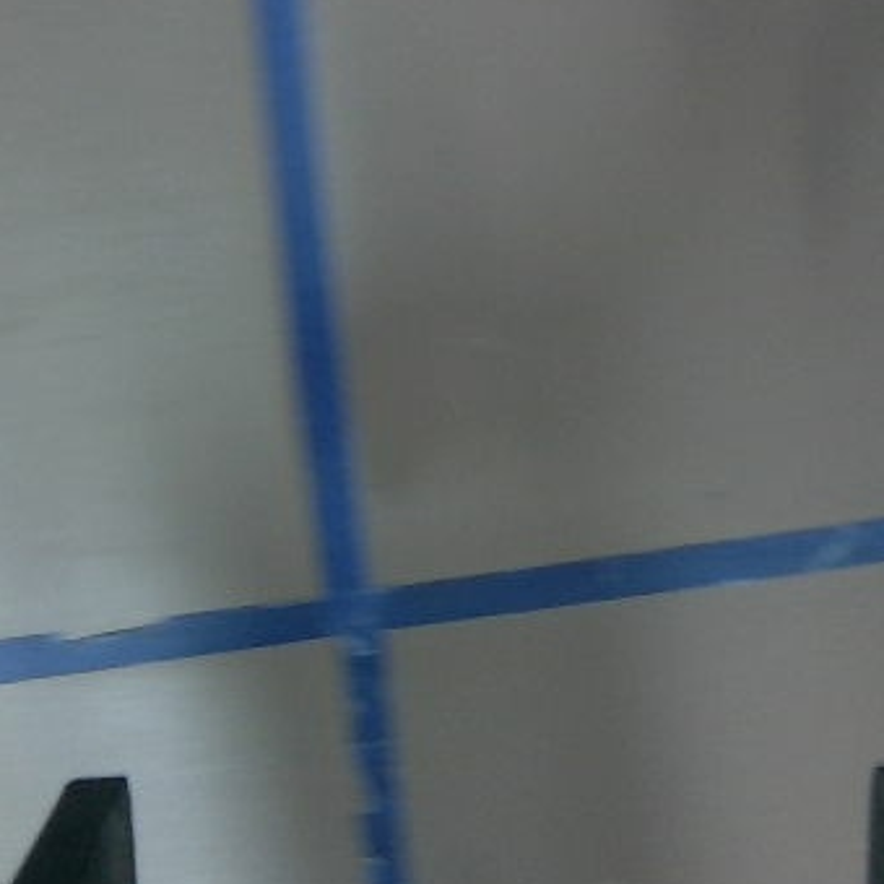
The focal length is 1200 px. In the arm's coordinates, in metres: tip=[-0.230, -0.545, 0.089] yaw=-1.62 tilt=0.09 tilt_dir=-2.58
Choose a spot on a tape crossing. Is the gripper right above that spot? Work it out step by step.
Tape crossing: pixel (347, 612)
Spot straight below the gripper: (434, 552)
Offset right in the image: about -0.018 m
Offset up in the image: about -0.013 m
Image right, in the arm's axes = (cos(yaw), sin(yaw)) = (cos(-1.62), sin(-1.62)) = (-0.049, -0.999)
Image up, in the arm's axes = (-sin(yaw), cos(yaw)) = (0.999, -0.049)
Move = offset right * image right + offset up * image up = -0.018 * (-0.049, -0.999) + (-0.013) * (0.999, -0.049) = (-0.012, 0.019) m
New position = tip + move = (-0.230, -0.545) + (-0.012, 0.019) = (-0.242, -0.526) m
Distance to move = sqrt((-0.012)^2 + 0.019^2) = 0.022 m
Lined up (within 0.02 m)? 0.022 >= 0.02, so no
